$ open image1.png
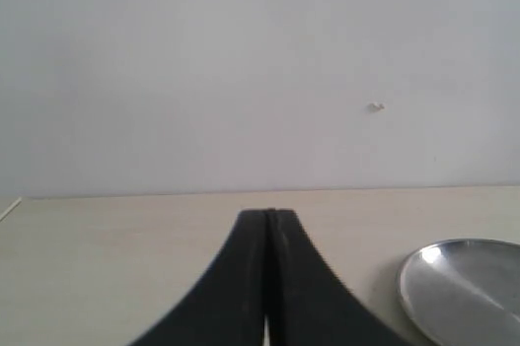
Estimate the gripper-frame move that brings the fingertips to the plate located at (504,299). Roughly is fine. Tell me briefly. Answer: Should be 22 centimeters right, 25 centimeters down and 27 centimeters forward.
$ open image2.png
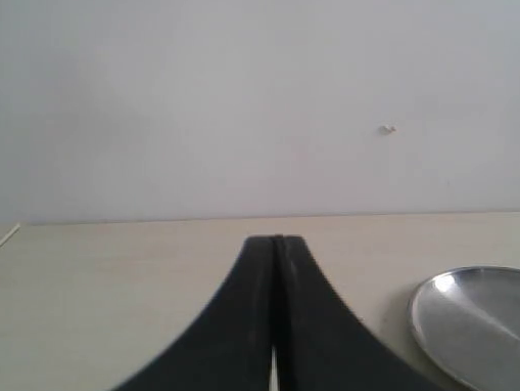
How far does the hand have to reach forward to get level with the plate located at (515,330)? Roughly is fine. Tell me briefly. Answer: 27 centimeters from the fingertips.
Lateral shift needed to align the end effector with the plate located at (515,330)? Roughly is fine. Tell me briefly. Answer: 22 centimeters right or so.
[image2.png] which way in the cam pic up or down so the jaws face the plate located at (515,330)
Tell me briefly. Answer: Down in the wrist-cam view.
